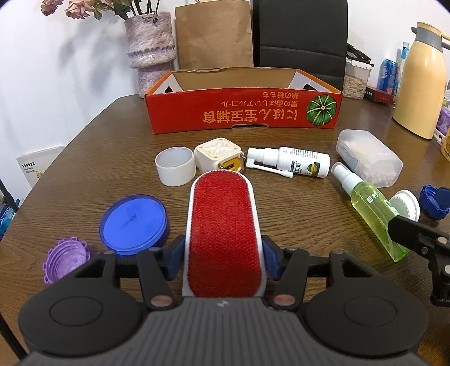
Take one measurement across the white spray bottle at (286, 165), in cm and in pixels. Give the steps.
True span ≈ 3.4 cm
Endpoints: (285, 177), (290, 147)
Span in pixels = √((290 - 285)² + (177 - 147)²) = 30 px
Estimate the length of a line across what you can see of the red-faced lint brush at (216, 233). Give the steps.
True span ≈ 5.1 cm
Endpoints: (186, 233), (260, 233)
Span in pixels = 260 - 186 = 74 px
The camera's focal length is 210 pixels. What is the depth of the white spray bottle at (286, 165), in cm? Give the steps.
Distance = focal length · true span / span in pixels = 210 · 3.4 / 30 = 23.8 cm
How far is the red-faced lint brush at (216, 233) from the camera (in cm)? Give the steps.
Distance = focal length · true span / span in pixels = 210 · 5.1 / 74 = 14.5 cm
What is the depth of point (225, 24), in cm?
42.3
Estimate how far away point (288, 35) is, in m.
0.407
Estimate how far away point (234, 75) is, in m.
0.466
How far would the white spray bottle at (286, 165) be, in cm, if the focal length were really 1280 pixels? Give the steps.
Distance = focal length · true span / span in pixels = 1280 · 3.4 / 30 = 145.1 cm
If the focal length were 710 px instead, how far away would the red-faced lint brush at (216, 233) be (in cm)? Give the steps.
Distance = focal length · true span / span in pixels = 710 · 5.1 / 74 = 48.9 cm
